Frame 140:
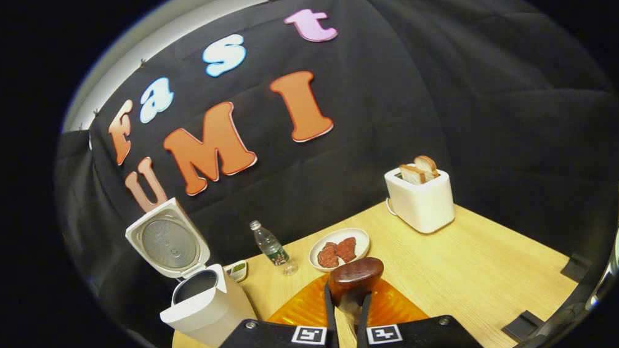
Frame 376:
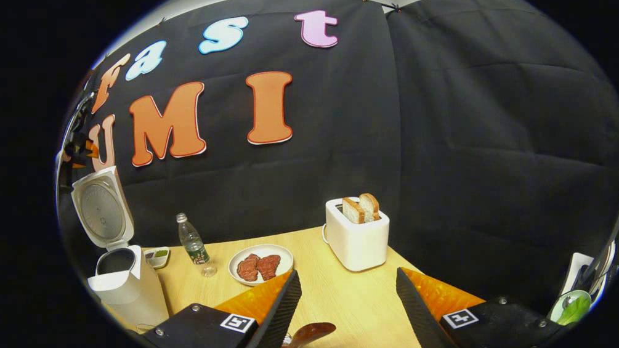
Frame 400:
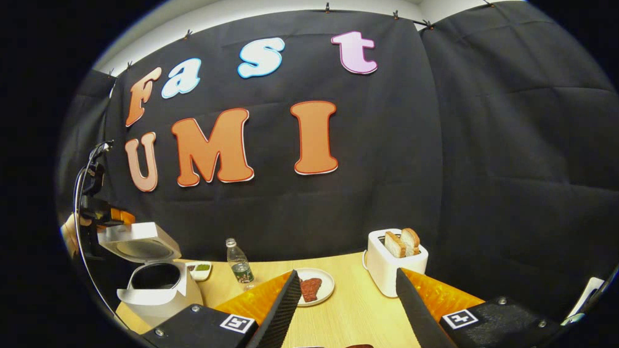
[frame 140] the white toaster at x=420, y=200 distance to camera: 42.7 cm
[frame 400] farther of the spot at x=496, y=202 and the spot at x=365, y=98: the spot at x=365, y=98
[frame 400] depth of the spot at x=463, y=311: 4.8 cm
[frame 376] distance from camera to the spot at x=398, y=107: 76.2 cm
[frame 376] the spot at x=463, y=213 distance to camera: 53.1 cm
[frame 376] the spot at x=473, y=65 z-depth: 41.8 cm
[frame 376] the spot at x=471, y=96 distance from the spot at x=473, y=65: 15.8 cm
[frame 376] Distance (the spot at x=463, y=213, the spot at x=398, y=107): 57.1 cm
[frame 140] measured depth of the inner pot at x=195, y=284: 47.5 cm
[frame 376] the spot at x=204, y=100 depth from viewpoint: 60.0 cm
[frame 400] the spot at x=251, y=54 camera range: 67.4 cm
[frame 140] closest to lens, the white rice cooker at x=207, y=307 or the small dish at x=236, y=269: the white rice cooker
